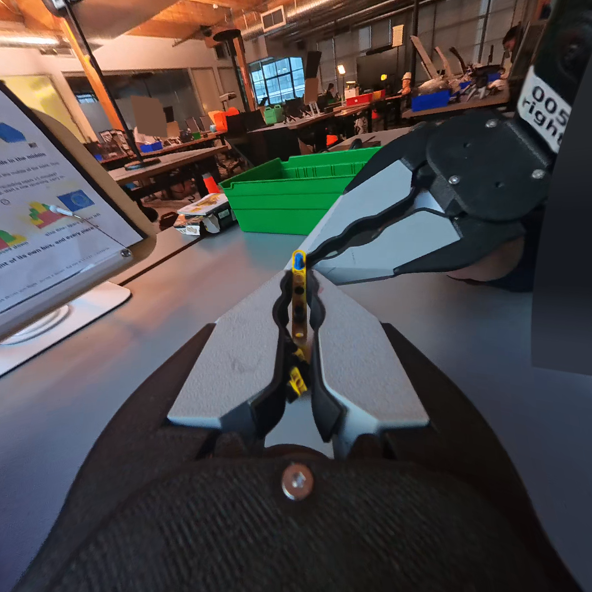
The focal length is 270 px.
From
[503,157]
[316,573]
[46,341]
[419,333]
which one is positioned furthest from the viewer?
[46,341]

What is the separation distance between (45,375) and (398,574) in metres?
0.40

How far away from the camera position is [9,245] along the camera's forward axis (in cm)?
29.7

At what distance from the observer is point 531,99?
0.432 feet

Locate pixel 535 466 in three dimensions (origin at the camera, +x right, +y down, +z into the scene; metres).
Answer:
(0.140, 0.099, 0.151)

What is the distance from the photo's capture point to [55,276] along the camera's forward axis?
0.31m

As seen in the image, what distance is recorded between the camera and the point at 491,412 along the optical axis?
0.18 m

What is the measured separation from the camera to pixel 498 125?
15.2 cm

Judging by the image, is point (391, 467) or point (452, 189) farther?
point (452, 189)

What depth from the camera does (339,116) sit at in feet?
11.45

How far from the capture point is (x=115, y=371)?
287 mm

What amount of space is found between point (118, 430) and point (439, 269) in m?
0.15

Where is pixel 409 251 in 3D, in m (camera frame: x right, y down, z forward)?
(0.065, -0.025, 0.150)

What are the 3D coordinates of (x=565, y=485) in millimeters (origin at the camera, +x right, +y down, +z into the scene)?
(148, 104, 142)

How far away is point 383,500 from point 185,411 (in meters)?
0.05

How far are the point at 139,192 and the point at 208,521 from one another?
2224 millimetres

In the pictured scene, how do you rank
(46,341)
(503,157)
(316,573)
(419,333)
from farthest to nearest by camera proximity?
1. (46,341)
2. (419,333)
3. (503,157)
4. (316,573)

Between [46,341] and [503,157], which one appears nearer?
[503,157]

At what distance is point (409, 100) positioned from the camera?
4179 millimetres

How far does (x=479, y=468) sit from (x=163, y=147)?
5407 mm

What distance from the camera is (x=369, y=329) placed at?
9.1 cm

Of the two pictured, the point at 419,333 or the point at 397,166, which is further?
the point at 419,333

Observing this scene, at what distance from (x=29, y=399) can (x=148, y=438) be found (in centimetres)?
32.9
